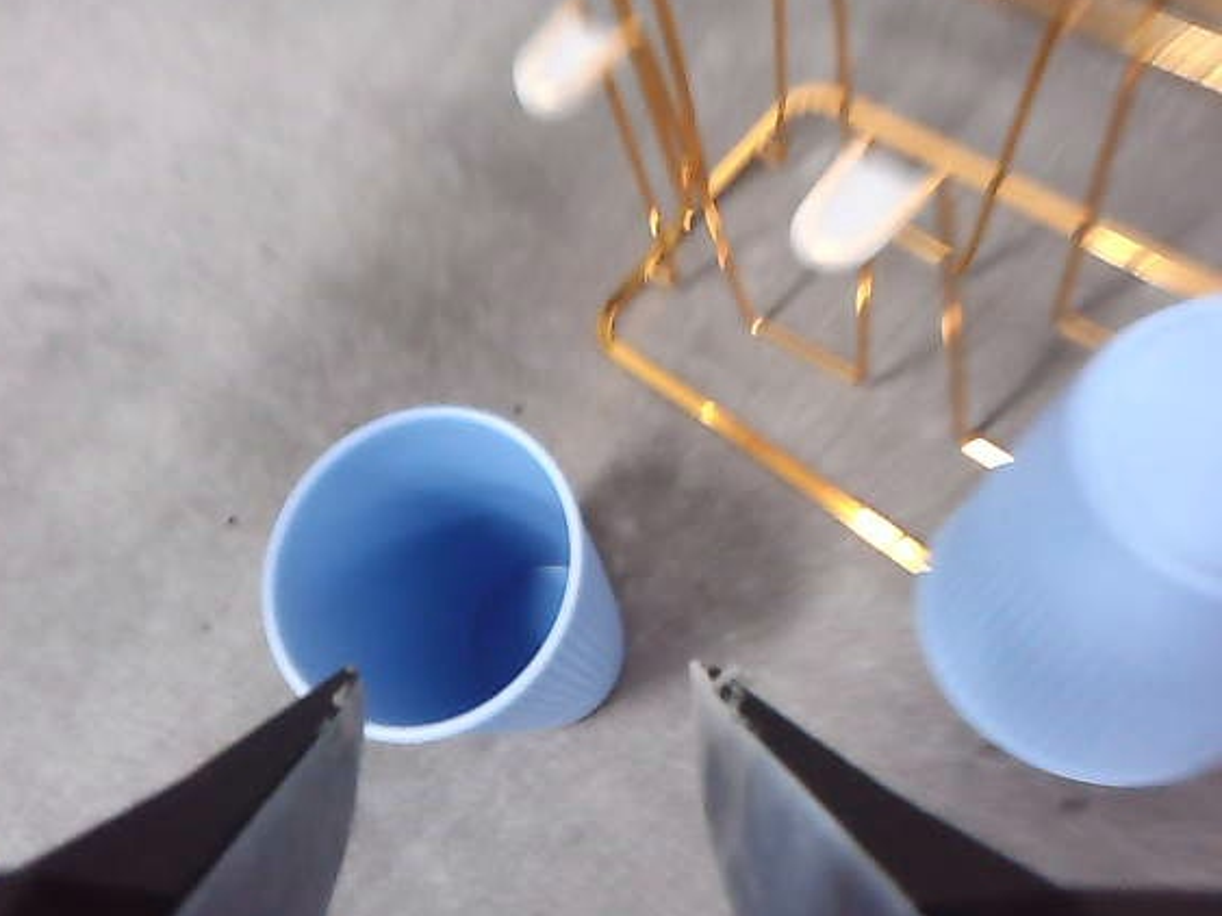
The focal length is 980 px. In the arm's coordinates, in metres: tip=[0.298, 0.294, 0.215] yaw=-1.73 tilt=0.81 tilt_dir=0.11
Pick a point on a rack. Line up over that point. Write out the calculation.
Rack: pixel (767, 452)
Going straight down, the gripper lands at: (714, 849)
Gap right in the image ~ 0.027 m
Gap up in the image ~ 0.125 m
Image right, in the arm's axes = (cos(yaw), sin(yaw)) = (cos(-1.73), sin(-1.73)) = (-0.159, -0.987)
Image up, in the arm's axes = (-sin(yaw), cos(yaw)) = (0.987, -0.159)
Move = gap right * image right + gap up * image up = 0.027 * (-0.159, -0.987) + 0.125 * (0.987, -0.159) = (0.119, -0.047) m
Target = tip + move = (0.298, 0.294) + (0.119, -0.047) = (0.417, 0.247) m
Length of the move = sqrt(0.119**2 + (-0.047)**2) = 0.128 m
Lined up before moving (within 0.02 m)? 0.128 >= 0.02, so no
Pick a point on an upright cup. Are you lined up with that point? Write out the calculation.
Upright cup: pixel (441, 571)
Going straight down, the gripper lands at: (714, 849)
Gap right in the image ~ -0.078 m
Gap up in the image ~ 0.082 m
Image right, in the arm's axes = (cos(yaw), sin(yaw)) = (cos(-1.73), sin(-1.73)) = (-0.159, -0.987)
Image up, in the arm's axes = (-sin(yaw), cos(yaw)) = (0.987, -0.159)
Move = gap right * image right + gap up * image up = -0.078 * (-0.159, -0.987) + 0.082 * (0.987, -0.159) = (0.093, 0.064) m
Target = tip + move = (0.298, 0.294) + (0.093, 0.064) = (0.391, 0.358) m
Length of the move = sqrt(0.093**2 + 0.064**2) = 0.113 m
Lined up (within 0.02 m)? 0.113 >= 0.02, so no
